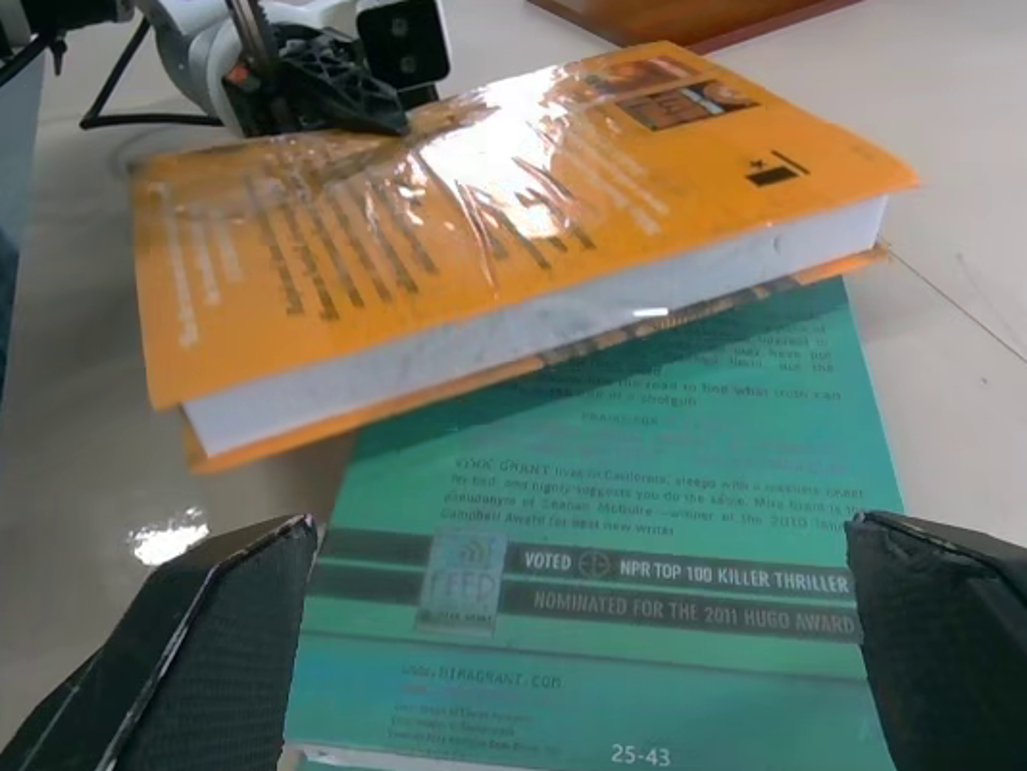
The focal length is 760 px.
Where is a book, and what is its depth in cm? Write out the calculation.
Position in the image: (337, 279)
Edge pixels: (143, 322), (879, 152)
Span in pixels = sqrt((879 - 143)^2 + (322 - 152)^2) = 755 px
Physical span ≈ 24.0 cm
Distance from the camera = focal length * physical span / span in pixels = 760 * 24.0 / 755 = 24.2 cm
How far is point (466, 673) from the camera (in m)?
0.18
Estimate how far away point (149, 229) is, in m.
0.26
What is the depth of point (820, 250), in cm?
24.7
